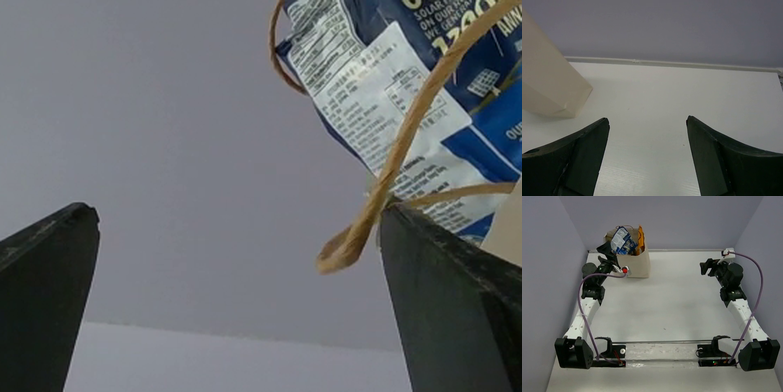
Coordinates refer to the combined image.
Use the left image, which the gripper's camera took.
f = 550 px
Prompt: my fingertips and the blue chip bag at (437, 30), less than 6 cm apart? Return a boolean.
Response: false

